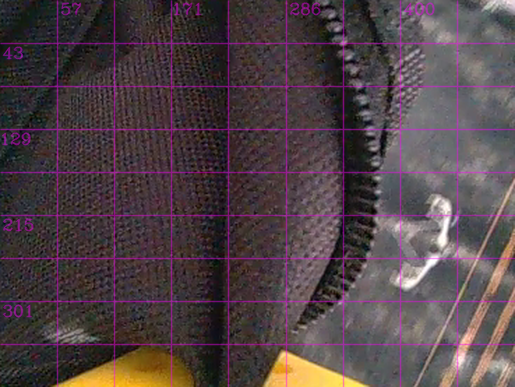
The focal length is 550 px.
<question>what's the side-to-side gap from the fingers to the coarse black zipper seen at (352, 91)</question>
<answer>Roughly 0.7 inches to the right for the coarse black zipper seen at (352, 91).</answer>
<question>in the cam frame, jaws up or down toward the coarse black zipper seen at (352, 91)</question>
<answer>Shift up.</answer>
